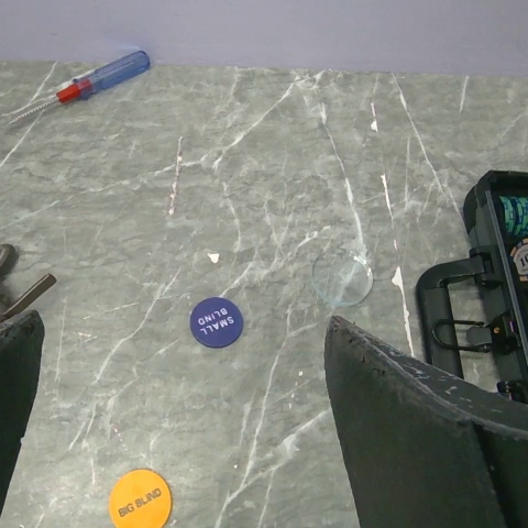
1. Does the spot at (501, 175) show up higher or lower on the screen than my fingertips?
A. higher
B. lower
A. higher
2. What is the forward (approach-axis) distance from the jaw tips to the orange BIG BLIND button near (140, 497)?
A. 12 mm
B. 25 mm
A. 12 mm
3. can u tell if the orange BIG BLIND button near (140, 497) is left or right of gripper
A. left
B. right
A. left
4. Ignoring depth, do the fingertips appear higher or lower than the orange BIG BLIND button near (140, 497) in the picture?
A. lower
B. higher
B. higher
